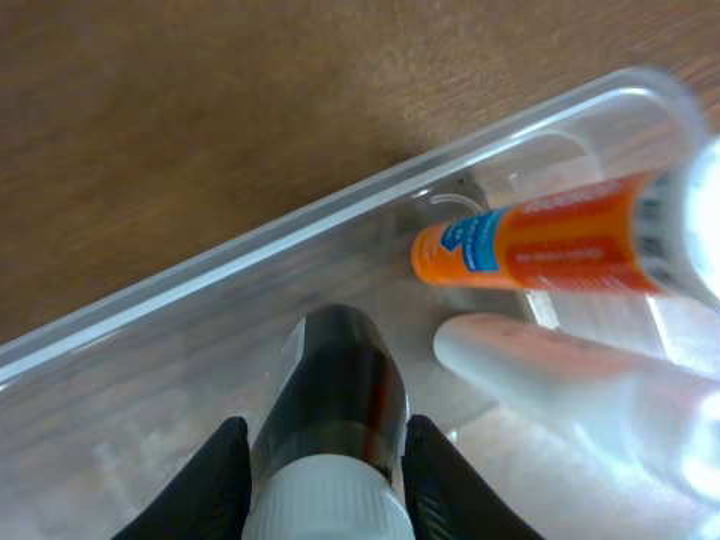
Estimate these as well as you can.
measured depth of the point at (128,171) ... 7.8 inches
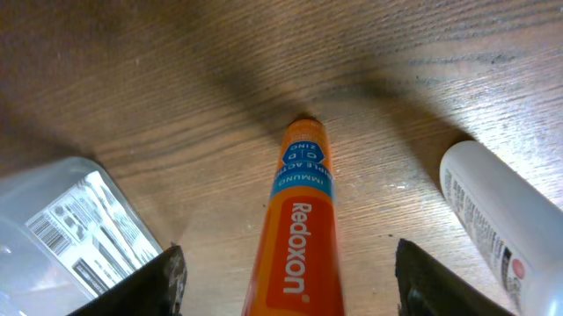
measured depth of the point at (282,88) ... 6.3 inches
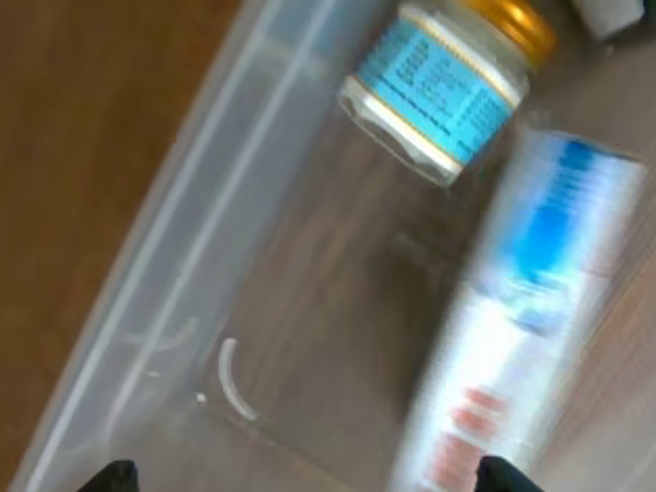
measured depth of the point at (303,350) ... 9.7 inches
